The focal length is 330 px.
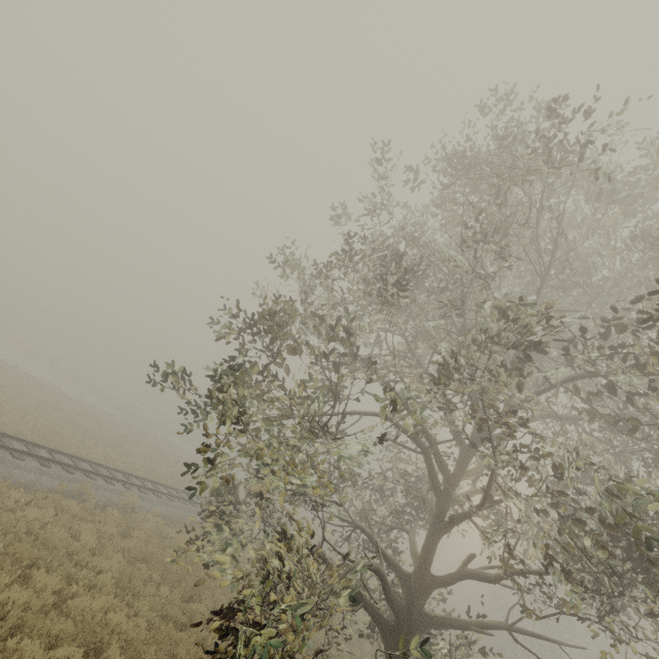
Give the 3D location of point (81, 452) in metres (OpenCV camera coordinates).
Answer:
(-14.15, 7.03, 18.83)

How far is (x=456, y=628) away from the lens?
786 cm

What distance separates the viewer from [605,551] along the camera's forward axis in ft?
15.4

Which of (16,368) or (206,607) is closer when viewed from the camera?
(206,607)

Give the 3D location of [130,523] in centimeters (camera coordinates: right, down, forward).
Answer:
(-795, 775, 1315)

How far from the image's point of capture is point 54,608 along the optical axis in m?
7.67

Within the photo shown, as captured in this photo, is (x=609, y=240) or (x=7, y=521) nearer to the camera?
(x=609, y=240)

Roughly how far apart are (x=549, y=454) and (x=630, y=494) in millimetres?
1064

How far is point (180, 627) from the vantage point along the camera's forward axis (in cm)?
922

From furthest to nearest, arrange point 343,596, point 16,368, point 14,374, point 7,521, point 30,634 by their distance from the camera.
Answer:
point 16,368
point 14,374
point 7,521
point 30,634
point 343,596

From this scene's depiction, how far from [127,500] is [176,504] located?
4.04 metres

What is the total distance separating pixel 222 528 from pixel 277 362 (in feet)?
19.9

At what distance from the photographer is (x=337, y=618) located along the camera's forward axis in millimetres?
16188

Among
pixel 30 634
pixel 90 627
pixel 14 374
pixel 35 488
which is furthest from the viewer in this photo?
pixel 14 374

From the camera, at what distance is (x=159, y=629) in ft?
27.2

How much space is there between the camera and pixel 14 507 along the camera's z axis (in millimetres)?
10312

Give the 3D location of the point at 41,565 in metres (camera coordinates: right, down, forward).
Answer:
(-6.77, 5.56, 7.75)

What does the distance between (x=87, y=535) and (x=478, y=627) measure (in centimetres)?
1208

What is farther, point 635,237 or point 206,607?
point 206,607

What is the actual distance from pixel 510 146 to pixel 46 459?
19.5 meters

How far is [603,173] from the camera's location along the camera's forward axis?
206 inches

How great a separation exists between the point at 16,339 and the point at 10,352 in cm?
2542
